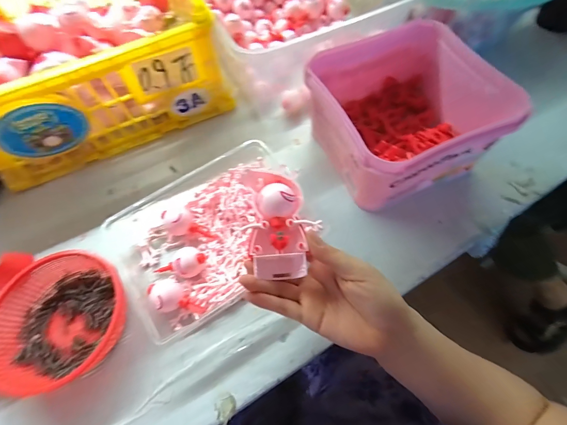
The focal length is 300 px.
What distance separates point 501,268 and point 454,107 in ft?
2.119

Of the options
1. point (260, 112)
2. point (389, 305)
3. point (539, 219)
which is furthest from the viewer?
point (539, 219)

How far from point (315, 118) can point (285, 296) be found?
0.250m

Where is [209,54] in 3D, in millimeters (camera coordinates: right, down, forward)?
(-103, -220, 414)

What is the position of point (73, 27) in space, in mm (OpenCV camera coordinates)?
(-308, -272, 437)

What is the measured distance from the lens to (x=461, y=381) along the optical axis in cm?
28.1

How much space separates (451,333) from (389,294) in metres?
1.056

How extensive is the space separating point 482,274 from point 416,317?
79.3cm

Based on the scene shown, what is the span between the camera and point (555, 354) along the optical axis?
2.825ft

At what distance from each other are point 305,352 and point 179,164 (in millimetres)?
309

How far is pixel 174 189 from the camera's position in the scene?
1.211 ft

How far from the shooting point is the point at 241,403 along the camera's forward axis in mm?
294

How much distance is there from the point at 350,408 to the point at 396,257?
25.1 cm

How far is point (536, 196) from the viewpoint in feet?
1.220

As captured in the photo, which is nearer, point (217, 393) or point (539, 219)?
point (217, 393)

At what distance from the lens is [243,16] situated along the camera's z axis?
0.531m

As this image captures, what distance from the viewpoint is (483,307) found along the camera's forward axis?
948 mm

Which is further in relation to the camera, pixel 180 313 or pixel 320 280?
pixel 180 313

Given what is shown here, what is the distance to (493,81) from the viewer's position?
1.108 feet

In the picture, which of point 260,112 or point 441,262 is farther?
point 260,112

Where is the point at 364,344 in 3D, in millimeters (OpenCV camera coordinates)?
(69, 112, 253)

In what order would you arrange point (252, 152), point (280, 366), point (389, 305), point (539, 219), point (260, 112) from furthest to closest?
1. point (539, 219)
2. point (260, 112)
3. point (252, 152)
4. point (280, 366)
5. point (389, 305)

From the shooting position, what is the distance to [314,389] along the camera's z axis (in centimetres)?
51.0
